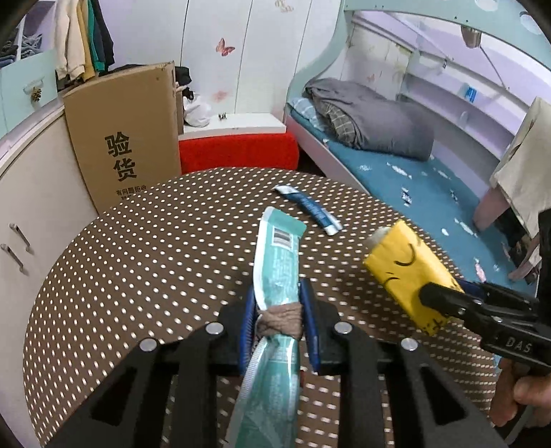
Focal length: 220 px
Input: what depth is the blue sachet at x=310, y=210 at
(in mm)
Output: 266 mm
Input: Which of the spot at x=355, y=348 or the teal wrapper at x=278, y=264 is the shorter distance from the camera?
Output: The spot at x=355, y=348
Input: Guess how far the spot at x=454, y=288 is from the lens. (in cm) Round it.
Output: 13 cm
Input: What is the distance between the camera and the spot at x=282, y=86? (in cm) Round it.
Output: 139 cm
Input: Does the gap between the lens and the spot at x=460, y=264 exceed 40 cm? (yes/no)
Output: Yes
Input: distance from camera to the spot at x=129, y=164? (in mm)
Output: 742 mm
